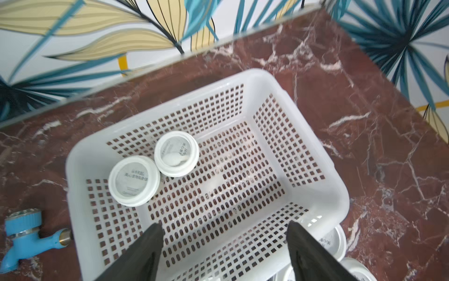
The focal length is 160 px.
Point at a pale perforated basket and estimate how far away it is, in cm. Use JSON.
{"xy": [264, 179], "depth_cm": 32.8}
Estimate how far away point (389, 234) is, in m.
0.320
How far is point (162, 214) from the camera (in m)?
0.296
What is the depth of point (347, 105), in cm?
40.8
